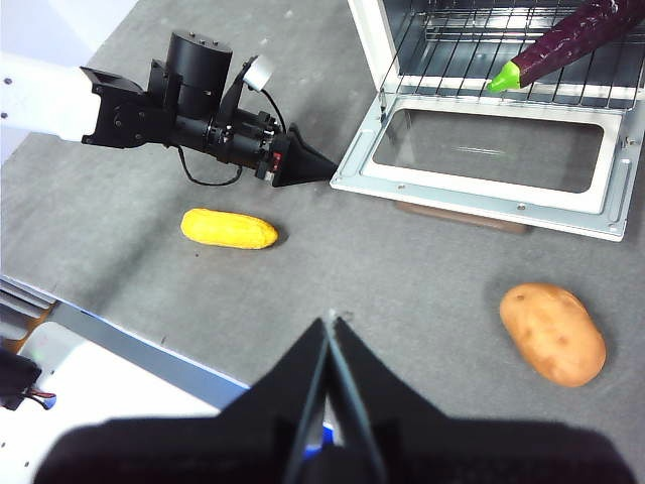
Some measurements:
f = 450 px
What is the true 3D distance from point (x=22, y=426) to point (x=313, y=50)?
Taking depth into account, point (x=22, y=426) and point (x=313, y=50) are 64 cm apart.
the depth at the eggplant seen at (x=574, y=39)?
Relative to the camera, the eggplant seen at (x=574, y=39) sits at a depth of 43 cm.
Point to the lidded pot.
I don't see a lidded pot.
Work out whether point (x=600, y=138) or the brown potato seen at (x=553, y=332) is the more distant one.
Between the brown potato seen at (x=553, y=332) and point (x=600, y=138), the one that lies farther from the camera is point (x=600, y=138).
